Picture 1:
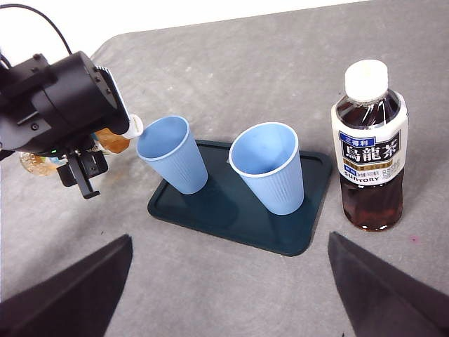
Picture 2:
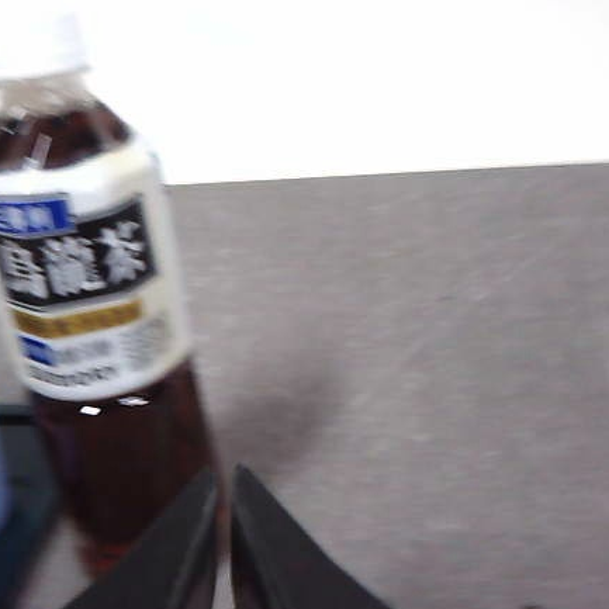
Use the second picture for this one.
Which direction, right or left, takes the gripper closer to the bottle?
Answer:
left
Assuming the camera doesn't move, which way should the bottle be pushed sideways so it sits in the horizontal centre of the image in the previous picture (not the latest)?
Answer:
left
